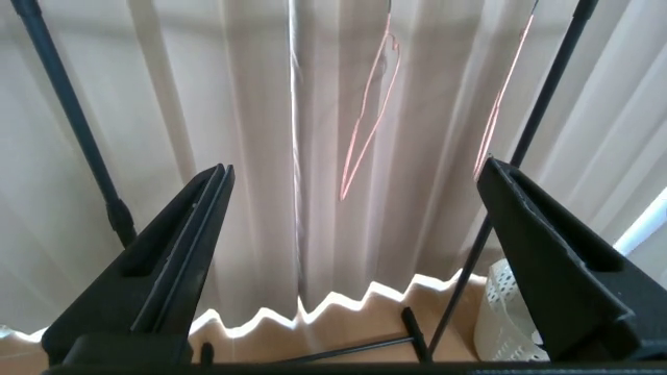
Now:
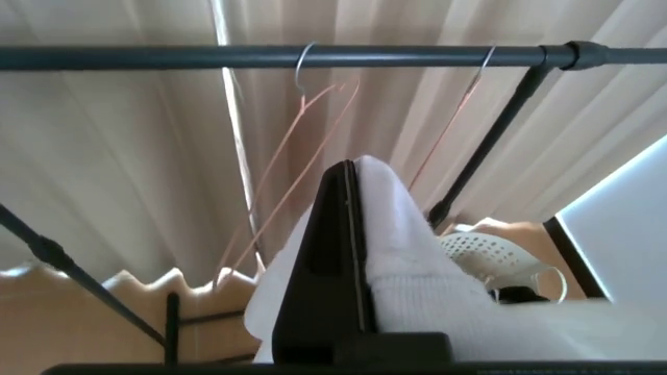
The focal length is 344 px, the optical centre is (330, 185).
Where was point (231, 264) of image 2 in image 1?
[272, 301]
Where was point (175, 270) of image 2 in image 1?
[211, 312]
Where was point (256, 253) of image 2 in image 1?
[299, 288]
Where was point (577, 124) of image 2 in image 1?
[620, 131]
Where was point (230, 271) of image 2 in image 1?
[269, 312]
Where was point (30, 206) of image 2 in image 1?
[88, 218]
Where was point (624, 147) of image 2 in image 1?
out of view
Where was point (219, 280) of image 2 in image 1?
[256, 323]
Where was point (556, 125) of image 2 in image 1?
[598, 132]
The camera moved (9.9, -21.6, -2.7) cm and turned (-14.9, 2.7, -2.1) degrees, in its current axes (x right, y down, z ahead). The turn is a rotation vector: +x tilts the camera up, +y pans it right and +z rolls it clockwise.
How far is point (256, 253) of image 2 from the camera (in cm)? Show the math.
Match in image 1: (299, 288)
Lens distortion: small
Without the rotation = (299, 288) rotated by (14.9, -2.7, 2.1) degrees = (282, 194)
Parallax in y = 194 − 253 = -59 px
Pixels from centre = 194 − 185 = 9 px
Depth = (focal length × move down − pixels from centre × move ahead) ÷ parallax = (344 × (-21.6) − 9 × (-2.7)) ÷ (-59) = (-7430.4 − (-24.3)) ÷ (-59) = -7406.1 ÷ (-59) = 125.5 cm
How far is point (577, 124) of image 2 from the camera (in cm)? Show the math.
Match in image 1: (620, 131)
Lens distortion: small
Without the rotation = (620, 131) rotated by (14.9, -2.7, 2.1) degrees = (616, 49)
Parallax in y = 49 − 124 = -75 px
Pixels from centre = 49 − 185 = -136 px
Depth = (focal length × move down − pixels from centre × move ahead) ÷ parallax = (344 × (-21.6) − (-136) × (-2.7)) ÷ (-75) = (-7430.4 − 367.2) ÷ (-75) = -7797.6 ÷ (-75) = 104.0 cm
